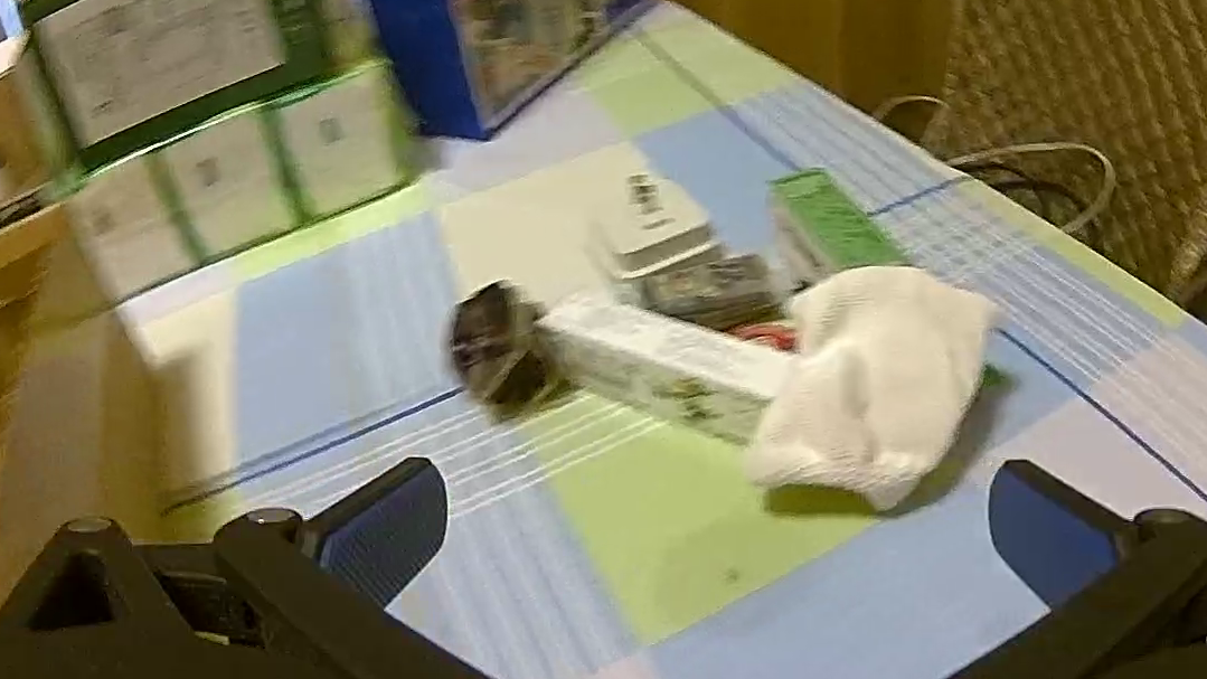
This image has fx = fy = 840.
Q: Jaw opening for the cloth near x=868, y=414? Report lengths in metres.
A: 0.069m, roughly.
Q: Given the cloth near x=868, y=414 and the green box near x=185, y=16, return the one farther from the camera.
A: My answer is the green box.
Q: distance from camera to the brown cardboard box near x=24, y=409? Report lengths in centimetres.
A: Looks like 22.2cm.
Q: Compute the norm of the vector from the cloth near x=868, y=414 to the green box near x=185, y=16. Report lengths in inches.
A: Estimated: 18.1in.
